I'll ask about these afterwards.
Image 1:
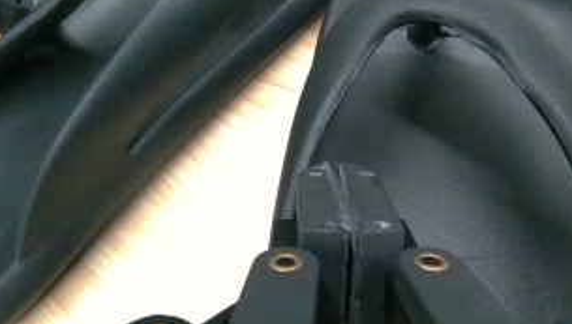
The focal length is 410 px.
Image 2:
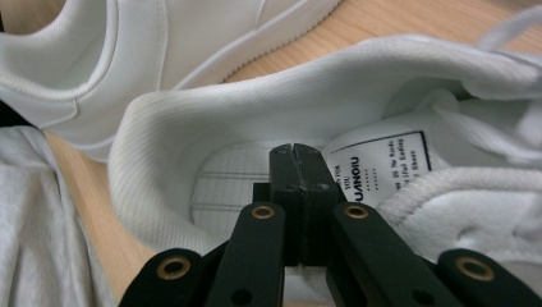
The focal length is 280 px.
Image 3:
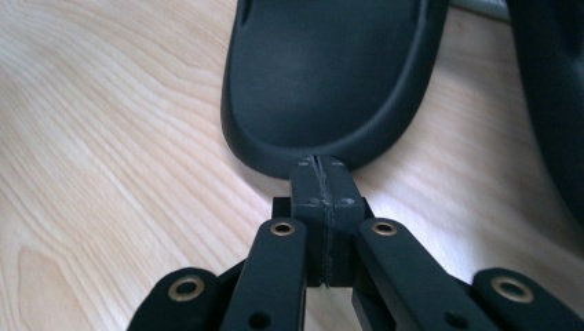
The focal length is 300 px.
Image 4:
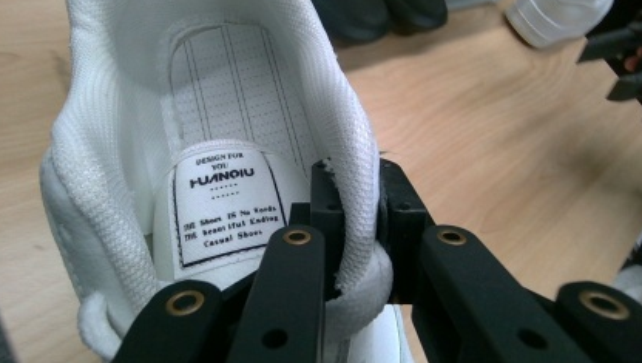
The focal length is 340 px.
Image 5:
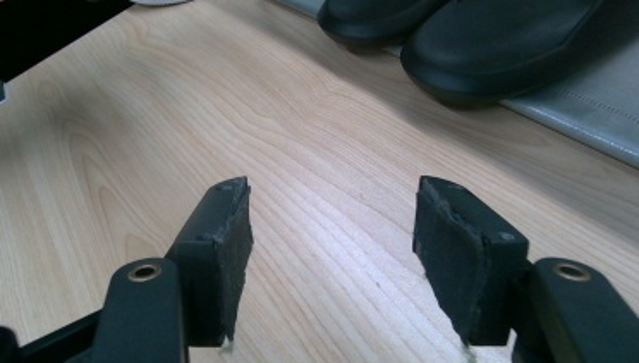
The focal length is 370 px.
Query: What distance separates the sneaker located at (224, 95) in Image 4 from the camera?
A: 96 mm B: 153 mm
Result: B
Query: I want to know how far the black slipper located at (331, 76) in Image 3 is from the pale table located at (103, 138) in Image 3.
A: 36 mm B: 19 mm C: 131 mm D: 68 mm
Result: C
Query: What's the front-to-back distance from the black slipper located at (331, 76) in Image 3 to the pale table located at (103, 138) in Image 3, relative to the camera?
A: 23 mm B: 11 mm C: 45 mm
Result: C
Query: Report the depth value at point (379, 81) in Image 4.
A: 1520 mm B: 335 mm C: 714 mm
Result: B
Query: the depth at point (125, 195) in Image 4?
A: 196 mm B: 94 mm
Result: B
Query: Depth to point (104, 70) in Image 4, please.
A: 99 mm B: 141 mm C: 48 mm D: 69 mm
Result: A
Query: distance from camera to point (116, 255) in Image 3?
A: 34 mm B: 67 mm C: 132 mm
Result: C
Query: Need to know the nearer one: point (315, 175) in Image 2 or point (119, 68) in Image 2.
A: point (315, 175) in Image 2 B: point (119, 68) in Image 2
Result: A
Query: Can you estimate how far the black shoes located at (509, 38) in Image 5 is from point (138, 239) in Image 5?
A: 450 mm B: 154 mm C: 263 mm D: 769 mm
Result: C
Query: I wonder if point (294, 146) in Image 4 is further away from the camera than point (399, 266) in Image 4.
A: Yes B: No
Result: A
